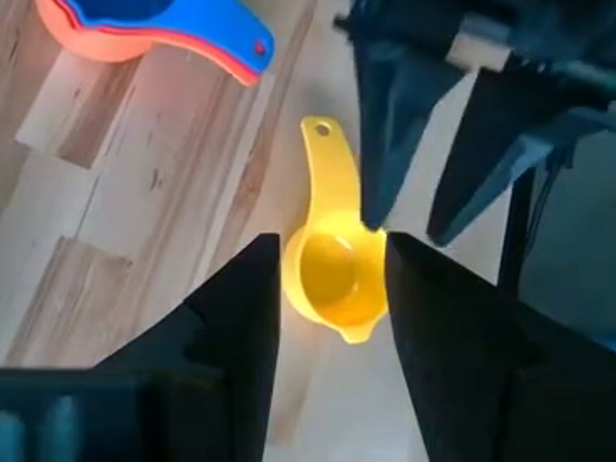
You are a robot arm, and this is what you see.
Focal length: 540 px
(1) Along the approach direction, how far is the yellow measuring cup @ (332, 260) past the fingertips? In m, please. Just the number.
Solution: 0.229
